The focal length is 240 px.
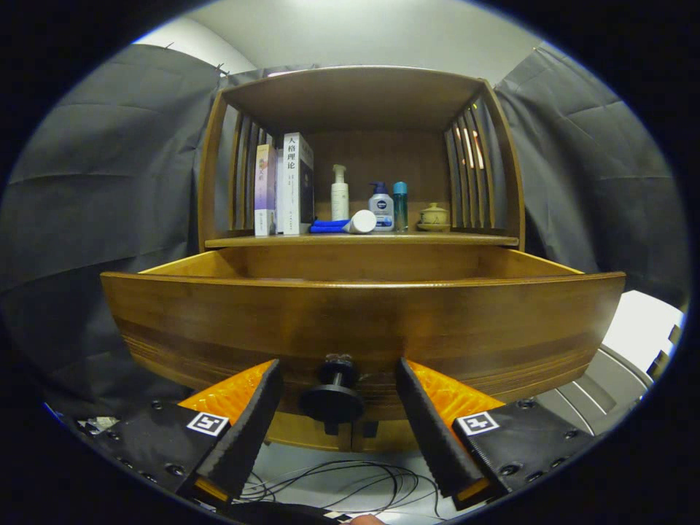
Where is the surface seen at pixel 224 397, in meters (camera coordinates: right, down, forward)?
(-0.062, 0.076, 0.088)

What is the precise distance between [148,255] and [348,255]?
0.791 m

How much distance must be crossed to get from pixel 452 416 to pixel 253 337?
136 millimetres

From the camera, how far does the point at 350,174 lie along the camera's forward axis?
0.667 m

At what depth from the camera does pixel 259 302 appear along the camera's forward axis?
0.144m

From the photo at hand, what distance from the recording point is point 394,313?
139 millimetres

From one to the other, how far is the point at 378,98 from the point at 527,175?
3.116ft

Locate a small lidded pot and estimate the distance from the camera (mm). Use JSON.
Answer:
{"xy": [434, 216], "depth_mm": 568}

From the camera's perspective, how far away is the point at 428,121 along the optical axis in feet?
1.792

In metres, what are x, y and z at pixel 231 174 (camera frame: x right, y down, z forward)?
(-0.256, -0.223, 0.443)

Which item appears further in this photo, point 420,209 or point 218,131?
point 420,209

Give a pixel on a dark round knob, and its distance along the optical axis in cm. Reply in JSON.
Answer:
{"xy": [333, 397], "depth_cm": 11.2}

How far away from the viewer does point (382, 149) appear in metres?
0.648

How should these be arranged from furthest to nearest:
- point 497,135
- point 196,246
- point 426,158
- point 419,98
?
1. point 196,246
2. point 426,158
3. point 419,98
4. point 497,135

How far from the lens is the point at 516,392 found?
146 mm

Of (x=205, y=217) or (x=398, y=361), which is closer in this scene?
(x=398, y=361)

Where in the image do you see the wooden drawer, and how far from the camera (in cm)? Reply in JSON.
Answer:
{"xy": [362, 321], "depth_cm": 14.1}

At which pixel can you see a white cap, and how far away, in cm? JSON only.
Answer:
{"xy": [367, 222], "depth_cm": 35.9}

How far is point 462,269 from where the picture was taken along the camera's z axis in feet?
1.397

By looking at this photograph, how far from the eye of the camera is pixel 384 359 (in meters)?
0.145

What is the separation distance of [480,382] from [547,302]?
8.8 centimetres
